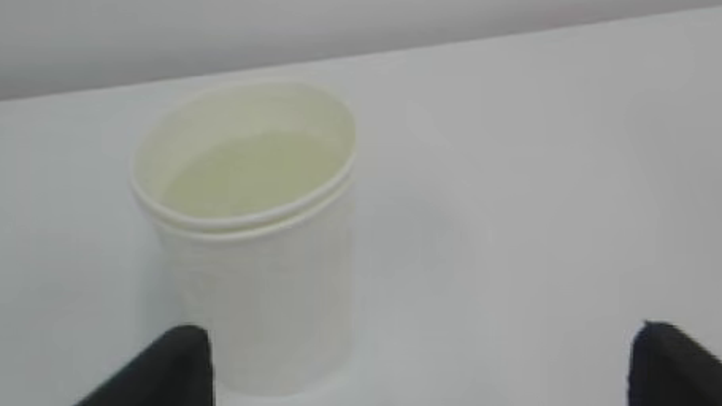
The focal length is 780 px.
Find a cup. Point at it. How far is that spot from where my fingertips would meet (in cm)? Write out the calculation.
Where the fingertips would meet: at (421, 382), depth ≈ 12.0 cm
Cup: at (241, 175), depth ≈ 25.1 cm
Ahead = object depth − fingertip depth = 25.1 − 12.0 = 13.1 cm
Right of the fingertips ≈ -5.5 cm
Down from the fingertips ≈ -3.2 cm
Total distance = √(ahead² + right² + down²) = √(13.1² + (-5.5)² + (-3.2)²) = 14.6 cm
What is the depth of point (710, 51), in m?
0.454
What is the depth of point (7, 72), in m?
0.445
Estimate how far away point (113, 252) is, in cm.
32.4
